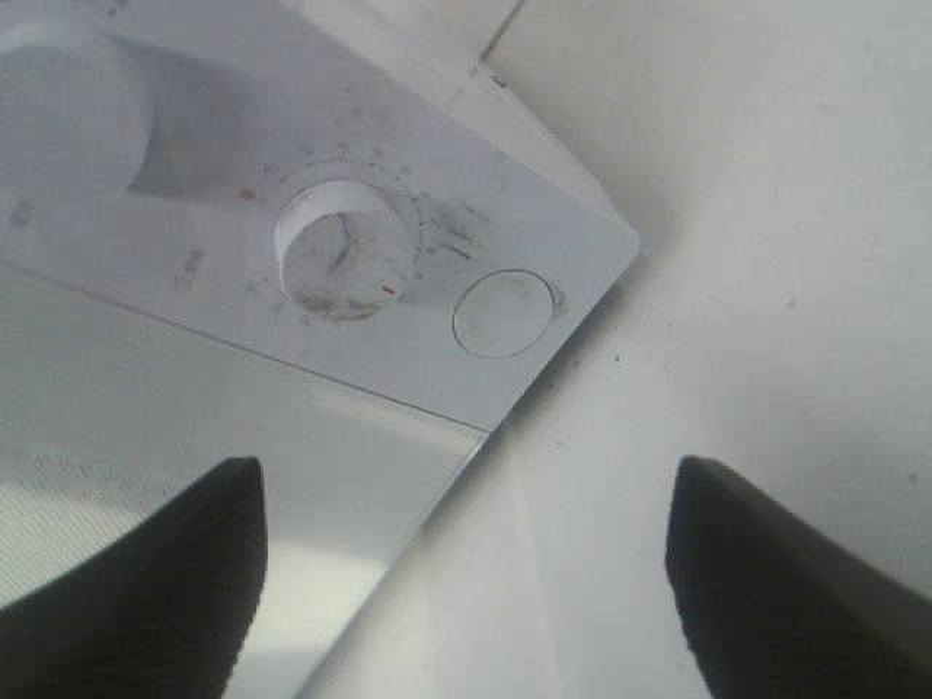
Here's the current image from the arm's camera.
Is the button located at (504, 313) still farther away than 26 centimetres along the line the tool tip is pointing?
Nope
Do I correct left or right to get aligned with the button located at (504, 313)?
My answer: right.
